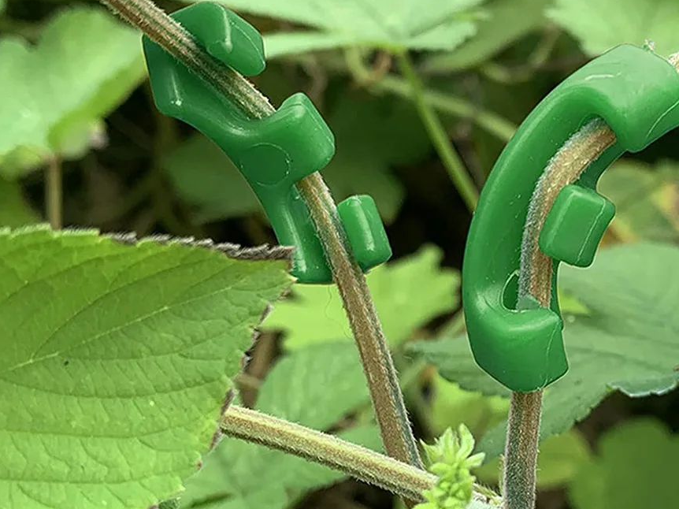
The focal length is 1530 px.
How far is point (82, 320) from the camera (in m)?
0.154
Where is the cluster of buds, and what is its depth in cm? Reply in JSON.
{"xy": [448, 481], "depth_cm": 15.9}
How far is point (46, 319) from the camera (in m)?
0.154
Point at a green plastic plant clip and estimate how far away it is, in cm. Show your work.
Location: (572, 213)
Edges: (481, 367), (634, 47)
Size in pixels = sqrt((634 - 481)**2 + (367 - 47)**2) = 355 px
Real size ~ 3.6 cm
Depth = focal length * real size / size in pixels = 1530 * 3.6 / 355 = 15.5 cm
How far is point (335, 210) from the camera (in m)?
0.167
